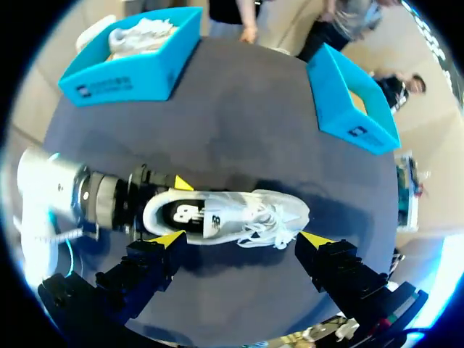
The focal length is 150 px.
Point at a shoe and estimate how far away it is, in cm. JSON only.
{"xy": [262, 217], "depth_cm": 22.3}
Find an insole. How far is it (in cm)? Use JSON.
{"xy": [183, 214], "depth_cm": 23.1}
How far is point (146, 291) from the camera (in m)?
0.05
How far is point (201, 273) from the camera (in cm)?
25.8
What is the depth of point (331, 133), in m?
0.39
